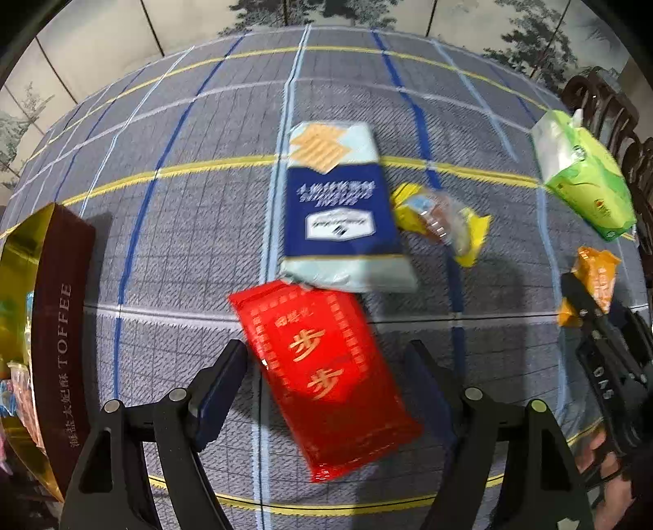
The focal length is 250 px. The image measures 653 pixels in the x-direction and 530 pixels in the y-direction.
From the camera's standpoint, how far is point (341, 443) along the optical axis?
3.80 inches

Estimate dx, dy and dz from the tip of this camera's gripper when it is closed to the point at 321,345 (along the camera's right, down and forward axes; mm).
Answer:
(-2, -4, -20)

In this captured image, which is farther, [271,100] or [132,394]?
[271,100]

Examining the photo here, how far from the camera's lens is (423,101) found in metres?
0.182

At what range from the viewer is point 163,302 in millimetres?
127

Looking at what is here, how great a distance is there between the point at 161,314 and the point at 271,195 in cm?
9.9

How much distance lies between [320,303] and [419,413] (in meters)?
0.079

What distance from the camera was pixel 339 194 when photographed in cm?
12.0

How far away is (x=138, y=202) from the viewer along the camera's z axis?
0.489ft

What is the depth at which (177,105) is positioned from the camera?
18.6 cm

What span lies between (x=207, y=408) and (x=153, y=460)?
0.339ft

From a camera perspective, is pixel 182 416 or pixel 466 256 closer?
pixel 182 416

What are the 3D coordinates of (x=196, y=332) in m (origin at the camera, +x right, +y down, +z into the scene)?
(-0.071, 0.031, 0.123)

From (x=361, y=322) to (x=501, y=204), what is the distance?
0.141 metres

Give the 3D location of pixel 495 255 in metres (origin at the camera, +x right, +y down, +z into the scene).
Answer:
(0.110, -0.014, 0.136)

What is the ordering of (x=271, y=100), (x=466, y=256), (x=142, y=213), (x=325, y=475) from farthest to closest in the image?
(x=271, y=100)
(x=142, y=213)
(x=466, y=256)
(x=325, y=475)

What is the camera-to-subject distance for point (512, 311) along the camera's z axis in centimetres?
12.5

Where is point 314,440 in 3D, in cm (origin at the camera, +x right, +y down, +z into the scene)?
(-0.5, 7.4, 9.7)

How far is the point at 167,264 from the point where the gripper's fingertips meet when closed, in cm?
10.8

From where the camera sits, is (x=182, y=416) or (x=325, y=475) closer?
(x=182, y=416)

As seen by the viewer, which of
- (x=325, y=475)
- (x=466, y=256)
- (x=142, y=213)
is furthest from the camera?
(x=142, y=213)

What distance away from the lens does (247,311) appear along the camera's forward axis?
11.7 cm

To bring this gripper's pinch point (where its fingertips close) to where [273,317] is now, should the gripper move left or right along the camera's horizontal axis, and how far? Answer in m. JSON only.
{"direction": "left", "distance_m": 0.024}

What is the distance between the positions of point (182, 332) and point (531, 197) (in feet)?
0.879

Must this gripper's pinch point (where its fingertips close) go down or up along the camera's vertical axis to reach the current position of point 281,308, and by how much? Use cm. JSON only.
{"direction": "up", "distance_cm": 2.0}

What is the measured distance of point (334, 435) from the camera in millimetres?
98

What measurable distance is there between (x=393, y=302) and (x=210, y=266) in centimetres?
10.4
